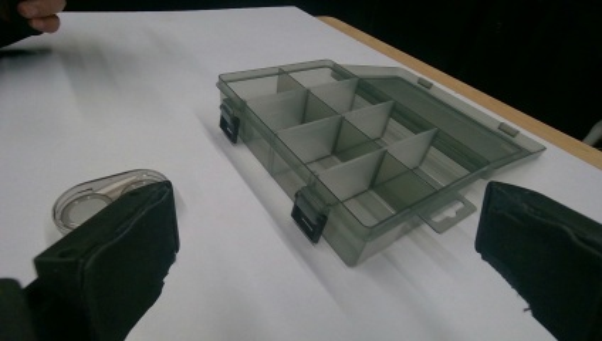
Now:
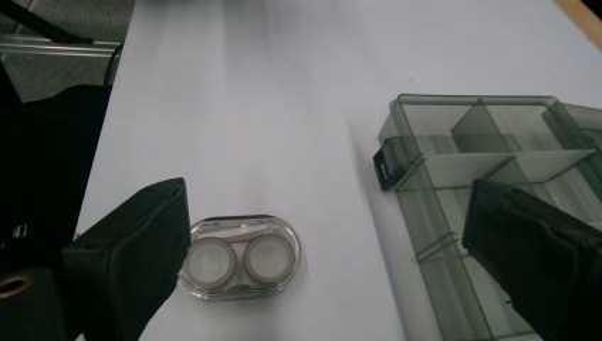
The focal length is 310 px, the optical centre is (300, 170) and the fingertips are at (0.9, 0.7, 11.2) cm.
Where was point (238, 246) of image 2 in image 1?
[113, 194]
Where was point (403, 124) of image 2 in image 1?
[230, 93]
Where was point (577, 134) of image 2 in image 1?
[359, 81]
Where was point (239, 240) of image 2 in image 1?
[114, 190]
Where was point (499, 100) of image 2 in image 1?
[293, 67]
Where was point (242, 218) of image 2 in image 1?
[111, 176]
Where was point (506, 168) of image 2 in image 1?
[312, 102]
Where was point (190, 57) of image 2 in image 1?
[39, 101]
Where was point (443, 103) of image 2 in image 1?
[256, 76]
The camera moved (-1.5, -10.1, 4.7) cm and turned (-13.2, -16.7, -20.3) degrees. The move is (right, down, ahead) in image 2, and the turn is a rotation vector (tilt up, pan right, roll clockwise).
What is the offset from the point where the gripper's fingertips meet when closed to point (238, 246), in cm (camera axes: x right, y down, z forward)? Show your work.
In image 1: (113, 194)
Lens distortion: small
With the camera's turn undone = (113, 194) rotated by (13.2, 16.7, 20.3) degrees = (231, 79)
Parallax in y = 79 - 246 = -167 px
Pixels from centre = 79 - 170 = -91 px
Depth = (focal length * move down - pixels from centre * move ahead) / parallax = (310 * (-10.1) - (-91) * 4.7) / (-167) = (-3131 - (-427.7)) / (-167) = -2703.3 / (-167) = 16.2 cm
Right of the camera = (x - centre x) * depth / focal length = (238 - 300) * 16.2 / 310 = -3.2 cm
Down from the camera = (y - centre y) * depth / focal length = (246 - 170) * 16.2 / 310 = 4.0 cm
Offset = (right, down, depth) - fingertips = (-3.2, 4.0, 16.2) - (0.9, 0.7, 11.2) = (-4.1, 3.3, 5.0) cm
Would closing now pinch that exact spot? no
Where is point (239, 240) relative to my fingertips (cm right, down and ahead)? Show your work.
In image 1: (114, 190)
Lens distortion: small
With the camera's turn undone = (114, 190) rotated by (13.2, 16.7, 20.3) degrees = (232, 75)
Parallax in y = 75 - 240 = -165 px
Pixels from centre = 75 - 170 = -95 px
Depth = (focal length * move down - pixels from centre * move ahead) / parallax = (310 * (-10.1) - (-95) * 4.7) / (-165) = (-3131 - (-446.5)) / (-165) = -2684.5 / (-165) = 16.3 cm
Right of the camera = (x - centre x) * depth / focal length = (239 - 300) * 16.3 / 310 = -3.2 cm
Down from the camera = (y - centre y) * depth / focal length = (240 - 170) * 16.3 / 310 = 3.7 cm
Offset = (right, down, depth) - fingertips = (-3.2, 3.7, 16.3) - (0.9, 0.7, 11.2) = (-4.1, 3.0, 5.1) cm
Would closing now pinch that exact spot? no
